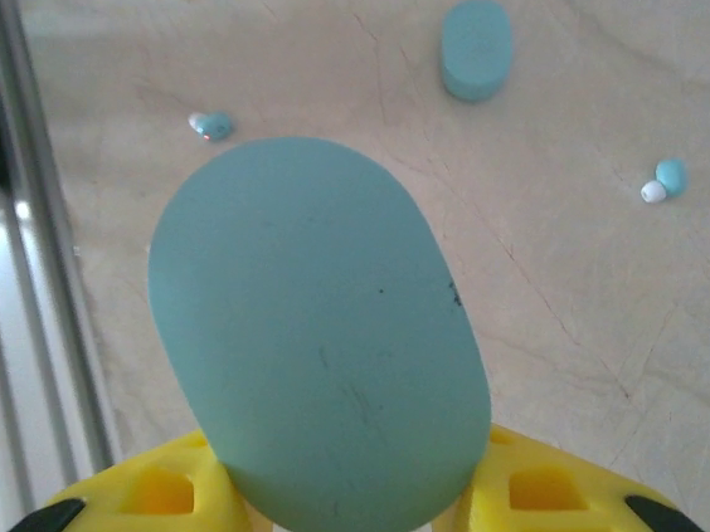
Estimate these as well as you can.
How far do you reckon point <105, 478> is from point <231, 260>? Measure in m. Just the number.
0.036
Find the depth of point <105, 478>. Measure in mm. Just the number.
69
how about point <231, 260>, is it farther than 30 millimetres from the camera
yes
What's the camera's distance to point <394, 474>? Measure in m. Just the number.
0.068
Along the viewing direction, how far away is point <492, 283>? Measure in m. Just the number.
0.288
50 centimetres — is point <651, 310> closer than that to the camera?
yes
